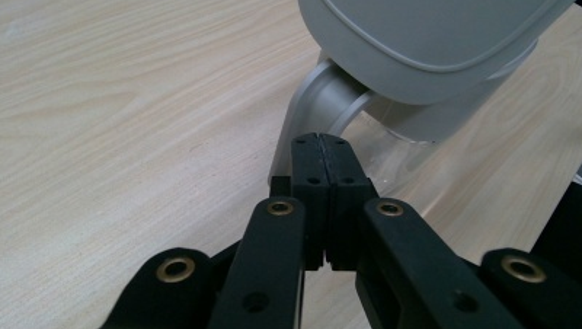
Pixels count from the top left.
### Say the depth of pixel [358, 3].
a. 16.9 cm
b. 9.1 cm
b. 9.1 cm

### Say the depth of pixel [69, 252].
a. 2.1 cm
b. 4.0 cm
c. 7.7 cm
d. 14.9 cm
d. 14.9 cm

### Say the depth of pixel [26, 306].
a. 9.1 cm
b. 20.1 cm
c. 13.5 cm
c. 13.5 cm

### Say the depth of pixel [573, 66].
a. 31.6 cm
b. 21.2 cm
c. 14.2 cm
a. 31.6 cm

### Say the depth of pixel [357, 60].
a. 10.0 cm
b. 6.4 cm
a. 10.0 cm

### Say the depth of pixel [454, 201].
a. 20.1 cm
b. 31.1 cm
a. 20.1 cm

